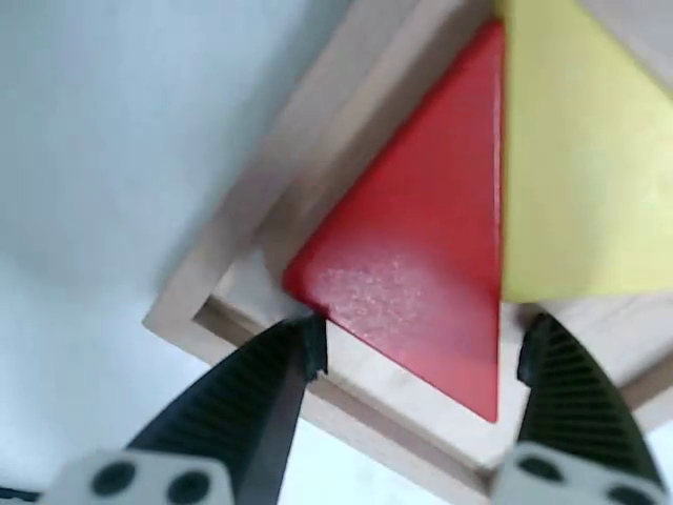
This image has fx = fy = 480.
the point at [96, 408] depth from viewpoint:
0.16 m
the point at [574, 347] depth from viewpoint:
0.11 m
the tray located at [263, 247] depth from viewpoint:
0.13 m
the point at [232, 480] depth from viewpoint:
0.08 m
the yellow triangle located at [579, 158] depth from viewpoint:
0.11 m
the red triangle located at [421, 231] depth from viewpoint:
0.12 m
